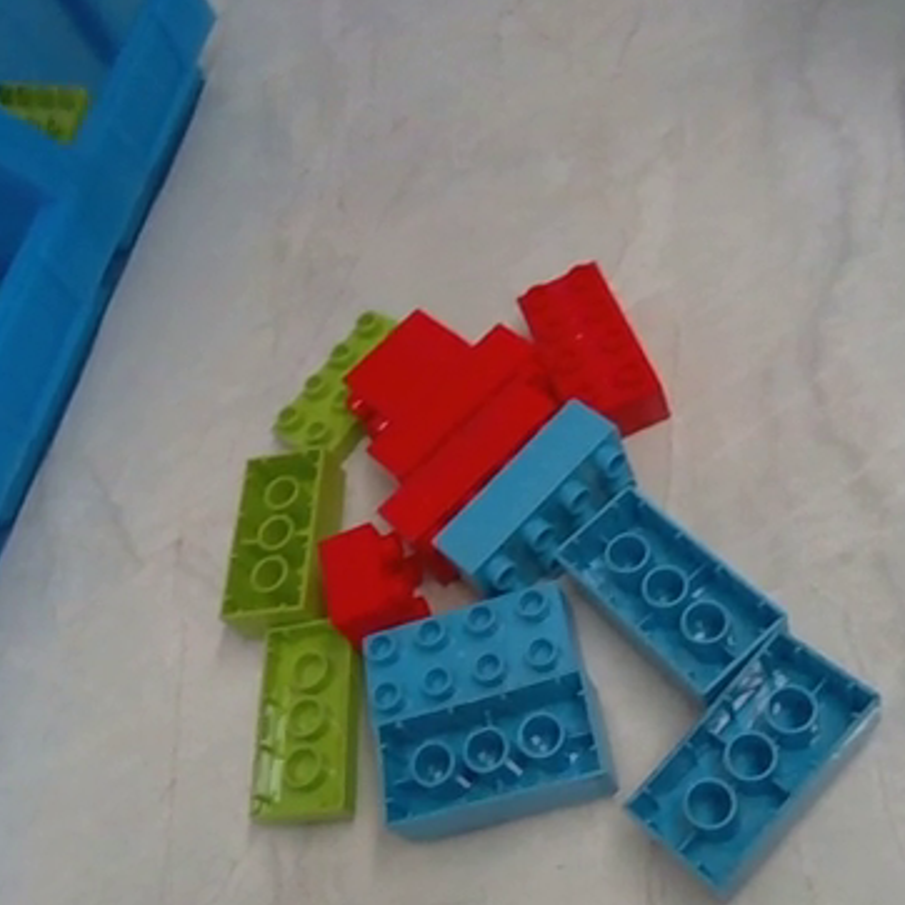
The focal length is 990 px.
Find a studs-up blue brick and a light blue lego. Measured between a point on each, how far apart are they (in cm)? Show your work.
Studs-up blue brick: at (483, 708), depth ~ 28.2 cm
Light blue lego: at (501, 541), depth ~ 29.1 cm
Offset in the image plane ~ 4.8 cm
Depth offset = 29.1 - 28.2 = 0.9 cm
Distance = sqrt(offset in the image plane**2 + depth offset**2) = sqrt(4.8**2 + 0.9**2) = 4.9 cm
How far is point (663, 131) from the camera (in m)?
0.394
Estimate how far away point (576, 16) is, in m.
0.448
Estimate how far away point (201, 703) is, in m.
0.339
